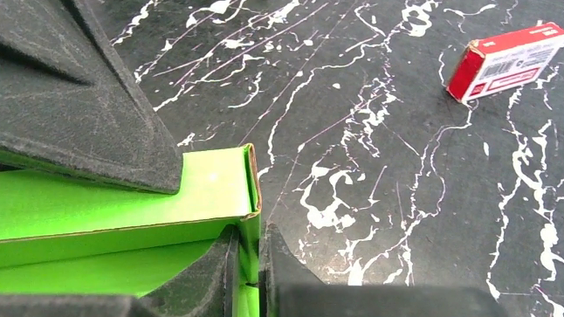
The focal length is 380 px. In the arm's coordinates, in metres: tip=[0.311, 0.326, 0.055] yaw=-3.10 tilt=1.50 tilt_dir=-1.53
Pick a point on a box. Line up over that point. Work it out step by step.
Box: at (505, 60)
Going straight down, the gripper lands at: (250, 232)
Offset right in the picture ≈ 0.156 m
Offset up in the picture ≈ 0.128 m
Picture right, in the arm's axes = (cos(yaw), sin(yaw)) = (cos(-3.10), sin(-3.10)) = (-0.999, -0.042)
Picture up, in the arm's axes = (-sin(yaw), cos(yaw)) = (0.042, -0.999)
Move = offset right * picture right + offset up * picture up = 0.156 * (-0.999, -0.042) + 0.128 * (0.042, -0.999) = (-0.150, -0.134) m
Goal = tip + move = (0.311, 0.326) + (-0.150, -0.134) = (0.161, 0.192) m
Distance to move = sqrt((-0.150)^2 + (-0.134)^2) = 0.201 m
Lined up to begin with (within 0.02 m)? 0.201 >= 0.02, so no
